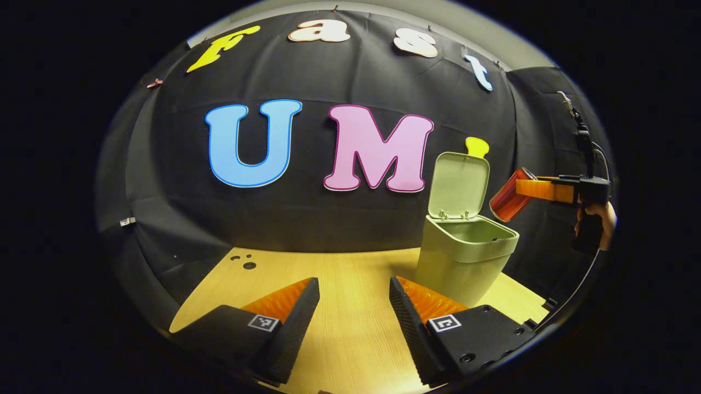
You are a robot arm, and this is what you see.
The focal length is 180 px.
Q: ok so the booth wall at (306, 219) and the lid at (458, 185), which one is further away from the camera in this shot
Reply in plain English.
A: Between the booth wall at (306, 219) and the lid at (458, 185), the one lying at greater depth is the booth wall.
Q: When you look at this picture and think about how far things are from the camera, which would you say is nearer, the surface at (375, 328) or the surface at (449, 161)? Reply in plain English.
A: Of the surface at (375, 328) and the surface at (449, 161), the one in front from the camera's view is the surface at (375, 328).
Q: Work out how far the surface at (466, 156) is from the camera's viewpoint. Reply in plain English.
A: From the lens, the surface at (466, 156) is about 384 millimetres away.
